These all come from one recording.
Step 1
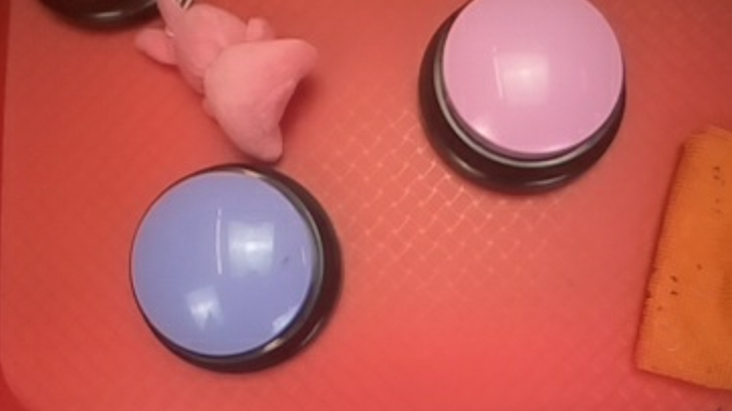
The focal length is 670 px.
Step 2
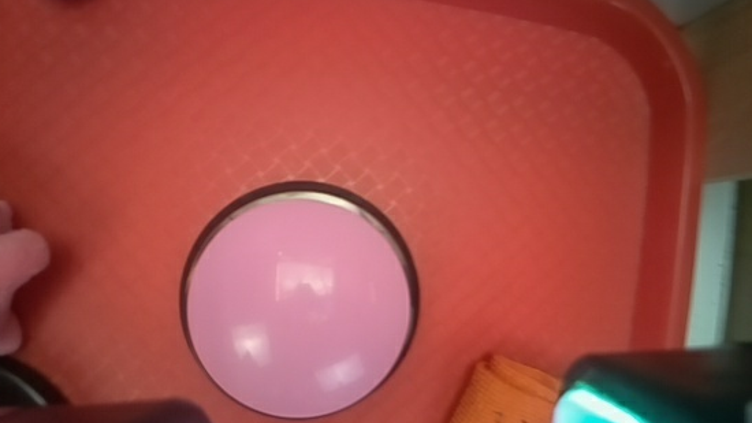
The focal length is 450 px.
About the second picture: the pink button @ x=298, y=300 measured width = 7.7 cm
